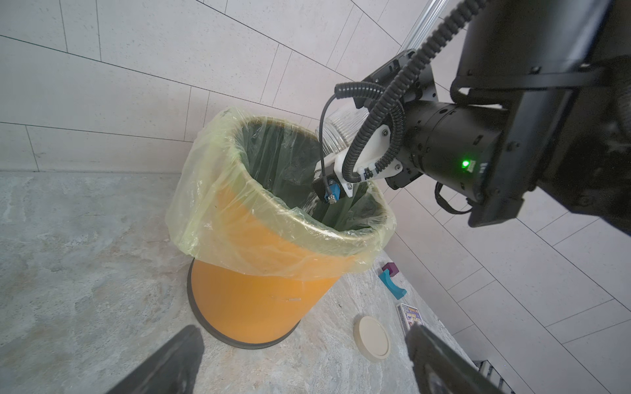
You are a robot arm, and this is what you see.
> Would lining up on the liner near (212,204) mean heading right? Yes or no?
no
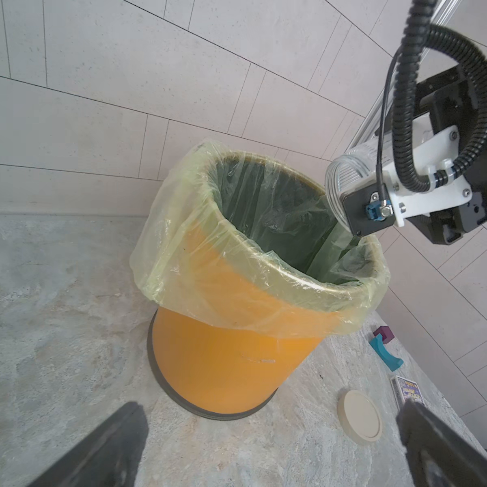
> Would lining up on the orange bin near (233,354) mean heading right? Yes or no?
no
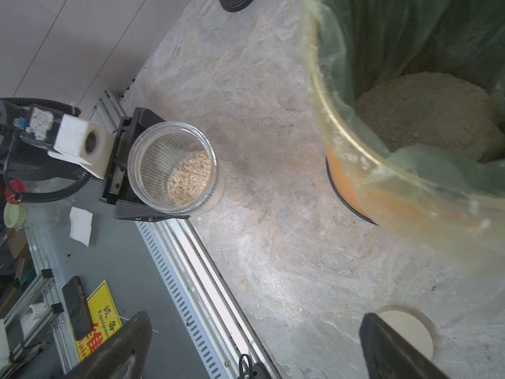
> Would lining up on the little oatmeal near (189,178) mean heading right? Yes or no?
no
